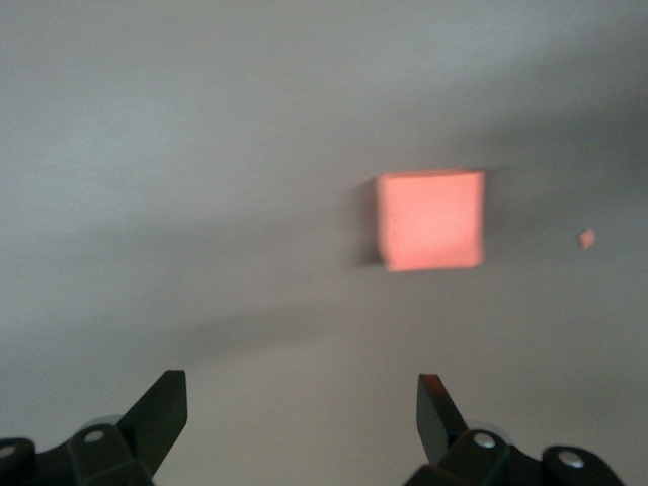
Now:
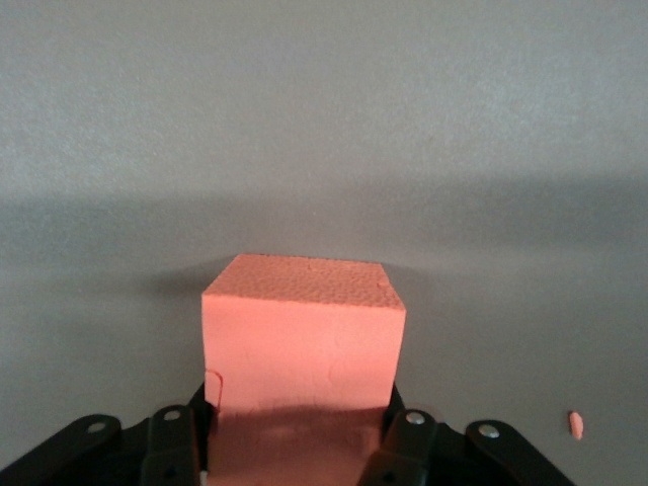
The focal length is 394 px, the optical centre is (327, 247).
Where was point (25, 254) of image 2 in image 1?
[275, 191]
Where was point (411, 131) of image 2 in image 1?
[467, 84]
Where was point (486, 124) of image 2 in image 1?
[508, 71]
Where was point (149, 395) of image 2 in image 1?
[345, 256]
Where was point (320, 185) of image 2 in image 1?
[422, 124]
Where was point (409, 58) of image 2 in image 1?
[460, 45]
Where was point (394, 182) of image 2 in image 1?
[462, 114]
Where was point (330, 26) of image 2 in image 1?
[416, 38]
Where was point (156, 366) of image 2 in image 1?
[347, 239]
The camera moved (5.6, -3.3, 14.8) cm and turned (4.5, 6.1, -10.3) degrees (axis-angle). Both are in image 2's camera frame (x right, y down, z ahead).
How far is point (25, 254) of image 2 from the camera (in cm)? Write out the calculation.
Same point in image 1: (275, 191)
Lens distortion: small
Without the rotation = (275, 191) rotated by (-4.5, -6.1, 10.3) degrees = (241, 209)
Parallax in x = 241 - 25 = 216 px
Pixels from centre = 241 - 327 = -86 px
Depth = (focal length · move right - pixels from centre · move ahead) / parallax = (394 · 5.6 - (-86) · 14.8) / 216 = (2206.4 - (-1272.8)) / 216 = 3479.2 / 216 = 16.1 cm
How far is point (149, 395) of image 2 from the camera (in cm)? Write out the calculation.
Same point in image 1: (345, 256)
Lens distortion: small
Without the rotation = (345, 256) rotated by (-4.5, -6.1, 10.3) degrees = (298, 286)
Parallax in x = 298 - 149 = 149 px
Pixels from centre = 298 - 327 = -29 px
Depth = (focal length · move right - pixels from centre · move ahead) / parallax = (394 · 5.6 - (-29) · 14.8) / 149 = (2206.4 - (-429.2)) / 149 = 2635.6 / 149 = 17.7 cm
